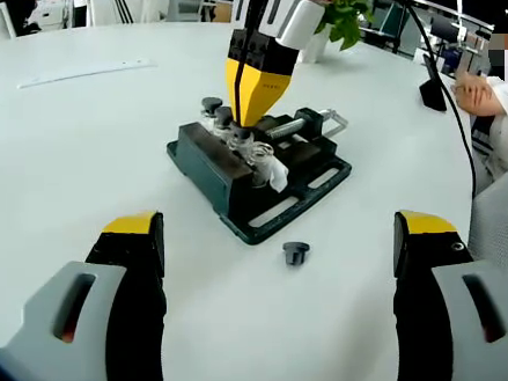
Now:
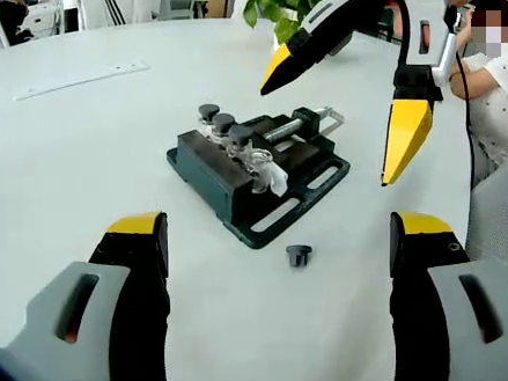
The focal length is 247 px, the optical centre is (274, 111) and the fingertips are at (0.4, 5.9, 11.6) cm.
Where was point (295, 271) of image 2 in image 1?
[292, 269]
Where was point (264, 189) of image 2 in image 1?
[263, 184]
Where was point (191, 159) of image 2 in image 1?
[192, 151]
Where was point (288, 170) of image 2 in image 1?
[289, 166]
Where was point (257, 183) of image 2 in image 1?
[256, 178]
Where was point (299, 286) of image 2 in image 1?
[296, 285]
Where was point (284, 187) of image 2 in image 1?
[283, 182]
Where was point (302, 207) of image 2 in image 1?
[301, 206]
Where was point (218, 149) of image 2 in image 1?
[219, 143]
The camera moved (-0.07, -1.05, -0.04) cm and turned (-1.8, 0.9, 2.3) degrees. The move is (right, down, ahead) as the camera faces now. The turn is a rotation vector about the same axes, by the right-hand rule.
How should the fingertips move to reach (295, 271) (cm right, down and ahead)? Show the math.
Same point in image 1: (292, 269)
Lens distortion: too large to triangulate
Depth ≈ 15.0 cm
Right of the camera ≈ 1.5 cm
Down from the camera ≈ 11.5 cm
Offset = (right, down, depth) − fingertips = (1.5, 11.5, 15.0) − (0.4, 5.9, 11.6) = (1.1, 5.6, 3.4) cm
Between the fingers? no
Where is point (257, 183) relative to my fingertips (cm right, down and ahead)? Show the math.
Same point in image 1: (256, 178)
Lens distortion: too large to triangulate
Depth ≈ 18.1 cm
Right of the camera = (x − centre x) × depth / focal length = (257 − 274) × 18.1 / 247 = -1.2 cm
Down from the camera = (y − centre y) × depth / focal length = (183 − 111) × 18.1 / 247 = 5.3 cm
Offset = (right, down, depth) − fingertips = (-1.2, 5.3, 18.1) − (0.4, 5.9, 11.6) = (-1.6, -0.6, 6.5) cm
Between the fingers? no
